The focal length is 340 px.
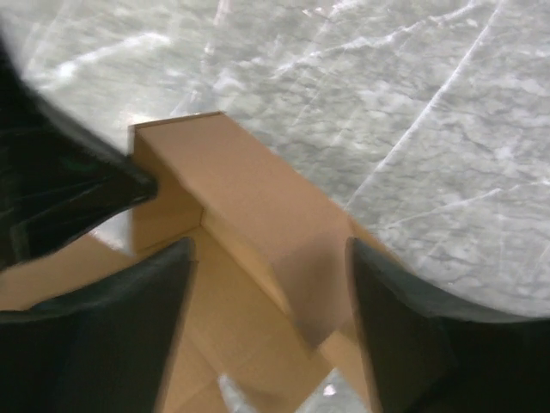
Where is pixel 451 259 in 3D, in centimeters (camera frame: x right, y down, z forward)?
(13.4, 4.3, 26.4)

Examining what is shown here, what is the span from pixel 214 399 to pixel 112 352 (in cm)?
12.1

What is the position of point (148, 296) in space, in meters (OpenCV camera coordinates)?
(-0.040, 0.027, 0.101)

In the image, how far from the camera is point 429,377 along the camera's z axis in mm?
69

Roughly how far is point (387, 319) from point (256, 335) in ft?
0.434

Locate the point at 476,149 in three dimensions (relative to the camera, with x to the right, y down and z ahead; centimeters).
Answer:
(15.4, -4.4, 26.4)

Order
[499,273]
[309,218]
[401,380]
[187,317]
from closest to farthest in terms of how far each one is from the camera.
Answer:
[401,380] → [309,218] → [187,317] → [499,273]

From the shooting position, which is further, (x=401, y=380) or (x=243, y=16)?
(x=243, y=16)

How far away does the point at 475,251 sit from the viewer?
0.864 feet

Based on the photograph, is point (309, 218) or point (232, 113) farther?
point (232, 113)

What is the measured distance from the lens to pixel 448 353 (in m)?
0.060

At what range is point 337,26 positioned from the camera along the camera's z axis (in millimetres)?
271

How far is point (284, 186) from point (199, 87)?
6.16 inches

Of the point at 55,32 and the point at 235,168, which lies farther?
the point at 55,32

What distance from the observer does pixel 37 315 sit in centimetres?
6.5

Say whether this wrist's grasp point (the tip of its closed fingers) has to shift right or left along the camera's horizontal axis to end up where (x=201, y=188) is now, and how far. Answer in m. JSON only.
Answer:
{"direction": "left", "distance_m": 0.031}

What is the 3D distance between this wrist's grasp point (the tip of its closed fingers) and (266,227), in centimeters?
1.0

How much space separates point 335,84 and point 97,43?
0.660 feet

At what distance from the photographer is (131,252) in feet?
0.751

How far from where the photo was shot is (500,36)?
0.868 feet

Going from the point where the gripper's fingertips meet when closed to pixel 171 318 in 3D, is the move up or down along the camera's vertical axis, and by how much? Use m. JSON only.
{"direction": "down", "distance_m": 0.023}

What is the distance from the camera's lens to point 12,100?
11.5cm

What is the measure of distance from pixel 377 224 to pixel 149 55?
23.1 cm

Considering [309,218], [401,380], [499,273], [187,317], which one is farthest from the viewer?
[499,273]

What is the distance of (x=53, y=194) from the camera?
5.86 inches

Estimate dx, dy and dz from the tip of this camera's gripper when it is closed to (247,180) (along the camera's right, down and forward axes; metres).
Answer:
(-0.011, -0.030, 0.013)

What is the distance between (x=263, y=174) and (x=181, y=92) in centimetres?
15.1
